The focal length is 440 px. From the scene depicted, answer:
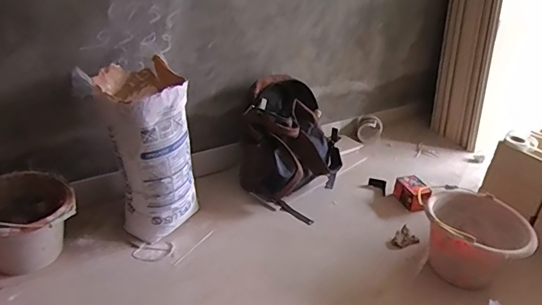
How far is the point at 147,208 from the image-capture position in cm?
135.4

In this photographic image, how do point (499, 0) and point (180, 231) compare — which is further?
point (499, 0)

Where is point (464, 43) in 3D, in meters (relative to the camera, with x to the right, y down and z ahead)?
(0.985, -0.554, 2.244)

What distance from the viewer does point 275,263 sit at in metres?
1.366

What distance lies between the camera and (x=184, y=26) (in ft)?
4.985

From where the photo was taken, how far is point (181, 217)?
4.832 feet

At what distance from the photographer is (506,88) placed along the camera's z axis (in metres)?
2.269

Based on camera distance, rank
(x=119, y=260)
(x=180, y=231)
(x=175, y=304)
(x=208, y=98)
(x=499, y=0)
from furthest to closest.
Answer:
(x=499, y=0)
(x=208, y=98)
(x=180, y=231)
(x=119, y=260)
(x=175, y=304)

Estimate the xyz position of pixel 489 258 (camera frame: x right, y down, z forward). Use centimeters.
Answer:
(64.0, 31.0, 128.6)

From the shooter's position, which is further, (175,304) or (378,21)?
(378,21)

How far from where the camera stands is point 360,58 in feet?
6.950

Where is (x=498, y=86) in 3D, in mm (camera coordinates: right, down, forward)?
(1155, -333, 2228)

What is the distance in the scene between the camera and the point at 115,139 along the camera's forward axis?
1250mm

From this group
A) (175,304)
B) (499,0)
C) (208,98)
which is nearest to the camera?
(175,304)

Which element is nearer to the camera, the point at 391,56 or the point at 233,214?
the point at 233,214

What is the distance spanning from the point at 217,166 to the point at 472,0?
58.53 inches

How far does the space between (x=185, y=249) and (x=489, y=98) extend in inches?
66.92

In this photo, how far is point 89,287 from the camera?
3.962 feet

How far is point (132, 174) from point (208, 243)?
1.115ft

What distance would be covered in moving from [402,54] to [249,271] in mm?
1507

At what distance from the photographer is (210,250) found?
55.01 inches

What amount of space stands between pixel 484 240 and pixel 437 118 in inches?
49.75

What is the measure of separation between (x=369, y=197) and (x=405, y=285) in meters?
0.506
